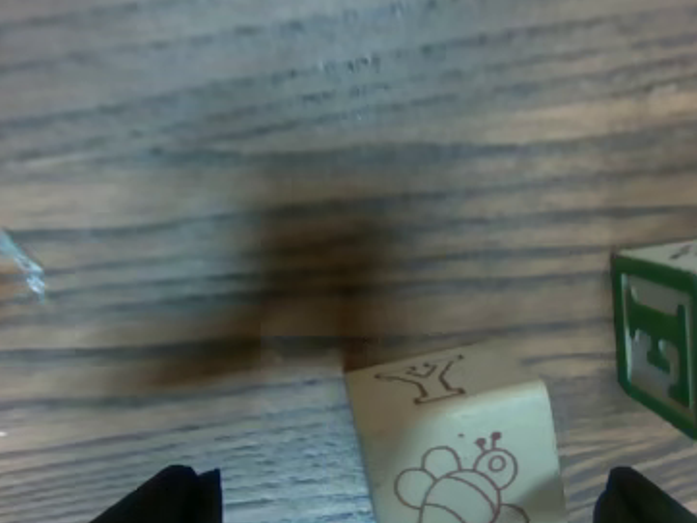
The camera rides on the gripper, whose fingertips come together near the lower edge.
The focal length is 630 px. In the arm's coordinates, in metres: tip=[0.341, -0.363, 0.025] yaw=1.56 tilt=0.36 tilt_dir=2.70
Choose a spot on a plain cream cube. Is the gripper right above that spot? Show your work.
Plain cream cube: at (454, 425)
Where the gripper would land: (379, 502)
Gap right in the picture: about 0.012 m
Gap up in the picture: about 0.012 m
Picture right, in the arm's axes = (cos(yaw), sin(yaw)) = (cos(1.56), sin(1.56)) = (0.011, 1.000)
Picture up, in the arm's axes = (-sin(yaw), cos(yaw)) = (-1.000, 0.011)
Move = gap right * picture right + gap up * picture up = 0.012 * (0.011, 1.000) + 0.012 * (-1.000, 0.011) = (-0.012, 0.012) m
Target = tip + move = (0.341, -0.363) + (-0.012, 0.012) = (0.329, -0.351) m
Distance to move = sqrt((-0.012)^2 + 0.012^2) = 0.017 m
Lined up (within 0.02 m)? 0.017 < 0.02, so yes
